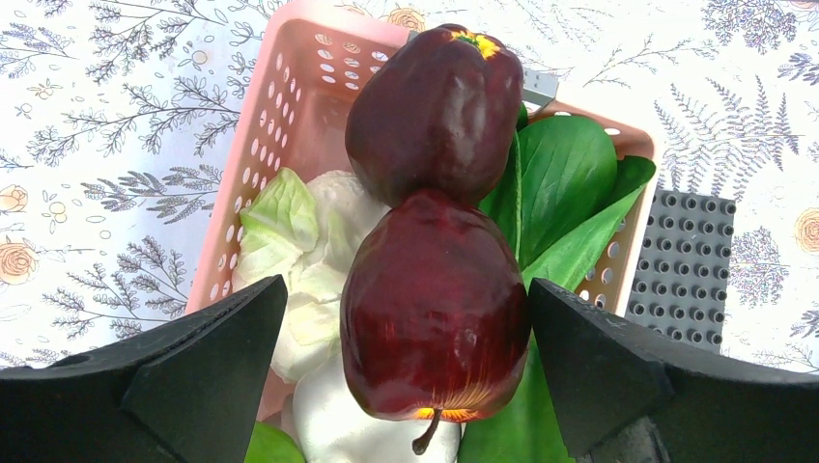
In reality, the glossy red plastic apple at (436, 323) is 2.6 inches wide.
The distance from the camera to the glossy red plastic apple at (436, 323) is 4.6 inches.
